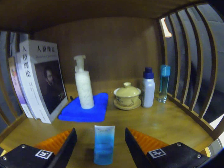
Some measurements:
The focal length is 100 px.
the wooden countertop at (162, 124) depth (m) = 0.222
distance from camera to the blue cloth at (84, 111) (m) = 0.270
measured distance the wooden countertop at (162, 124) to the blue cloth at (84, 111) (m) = 0.216
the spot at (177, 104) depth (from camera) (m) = 0.292
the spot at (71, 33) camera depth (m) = 0.313
